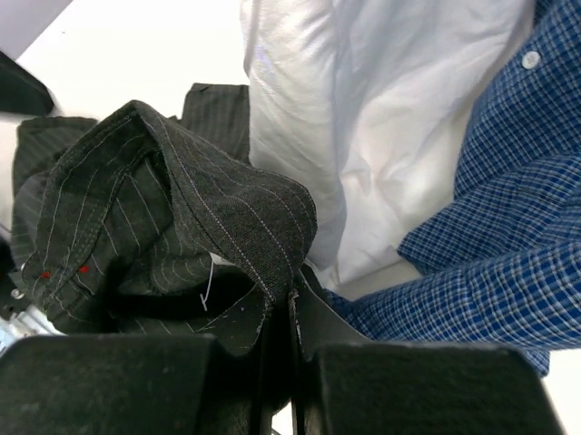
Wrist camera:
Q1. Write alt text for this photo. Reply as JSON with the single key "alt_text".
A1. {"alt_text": "A black gripper holding up a dark pinstriped garment, with white fabric and blue patterned fabric lying nearby."}

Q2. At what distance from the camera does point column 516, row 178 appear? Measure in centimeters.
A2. 28.8

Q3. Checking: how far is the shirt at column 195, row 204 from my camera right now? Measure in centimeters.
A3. 11.8

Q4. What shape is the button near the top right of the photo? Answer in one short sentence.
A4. The button is round.

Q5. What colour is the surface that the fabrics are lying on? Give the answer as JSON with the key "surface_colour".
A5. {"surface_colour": "white"}

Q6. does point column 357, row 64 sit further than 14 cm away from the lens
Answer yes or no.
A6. yes

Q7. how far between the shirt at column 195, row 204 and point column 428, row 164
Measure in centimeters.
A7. 30.8

